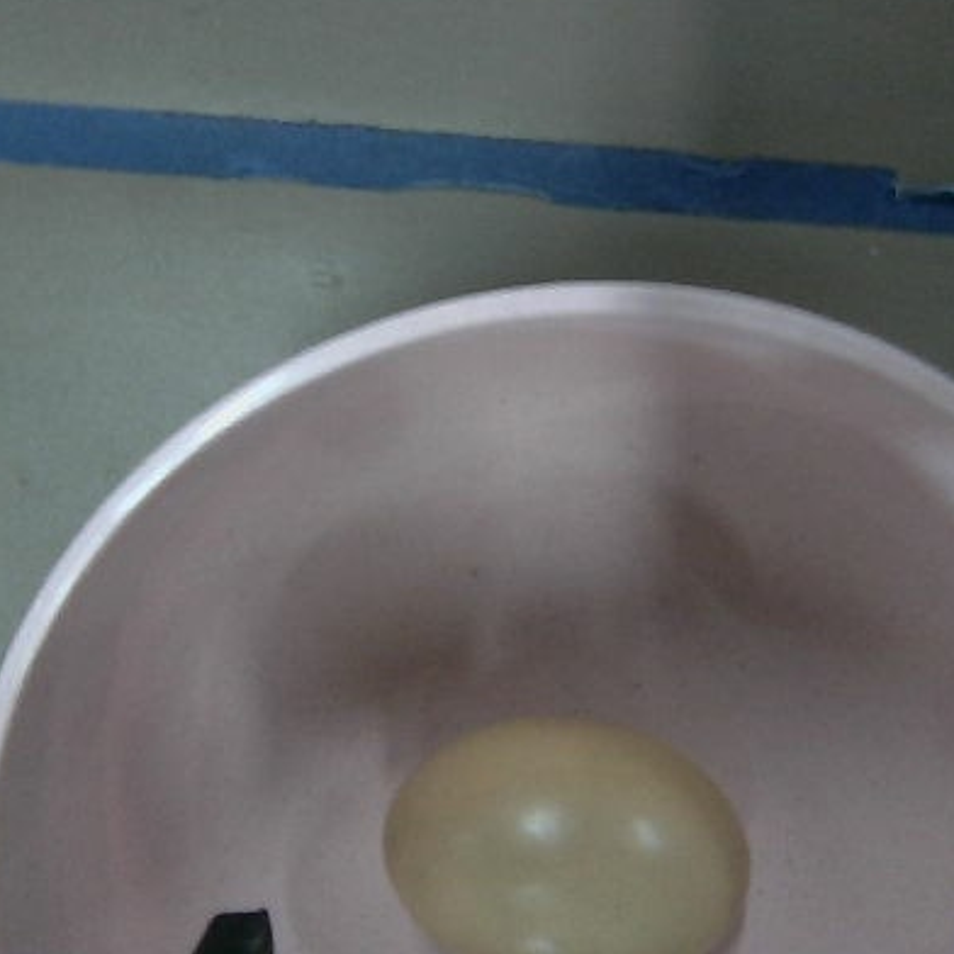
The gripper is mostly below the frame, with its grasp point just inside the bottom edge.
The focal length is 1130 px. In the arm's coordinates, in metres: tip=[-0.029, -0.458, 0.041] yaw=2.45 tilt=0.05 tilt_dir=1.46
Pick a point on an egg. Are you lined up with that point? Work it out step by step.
Egg: pixel (560, 850)
Where the gripper would land: (606, 916)
Offset right in the picture: about -0.006 m
Offset up in the picture: about 0.011 m
Picture right, in the arm's axes = (cos(yaw), sin(yaw)) = (cos(2.45), sin(2.45)) = (-0.770, 0.638)
Picture up, in the arm's axes = (-sin(yaw), cos(yaw)) = (-0.638, -0.770)
Move = offset right * picture right + offset up * picture up = -0.006 * (-0.770, 0.638) + 0.011 * (-0.638, -0.770) = (-0.002, -0.012) m
Target = tip + move = (-0.029, -0.458) + (-0.002, -0.012) = (-0.031, -0.470) m
Length of the move = sqrt((-0.002)^2 + (-0.012)^2) = 0.012 m
Lined up (within 0.02 m)? 0.012 < 0.02, so yes
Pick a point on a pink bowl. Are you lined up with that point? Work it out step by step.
Pink bowl: pixel (702, 517)
Where the gripper would land: (606, 916)
Offset right in the picture: about 0.019 m
Offset up in the picture: about 0.055 m
Picture right, in the arm's axes = (cos(yaw), sin(yaw)) = (cos(2.45), sin(2.45)) = (-0.770, 0.638)
Picture up, in the arm's axes = (-sin(yaw), cos(yaw)) = (-0.638, -0.770)
Move = offset right * picture right + offset up * picture up = 0.019 * (-0.770, 0.638) + 0.055 * (-0.638, -0.770) = (-0.050, -0.030) m
Target = tip + move = (-0.029, -0.458) + (-0.050, -0.030) = (-0.079, -0.488) m
Length of the move = sqrt((-0.050)^2 + (-0.030)^2) = 0.058 m
Lined up (within 0.02 m)? 0.058 >= 0.02, so no
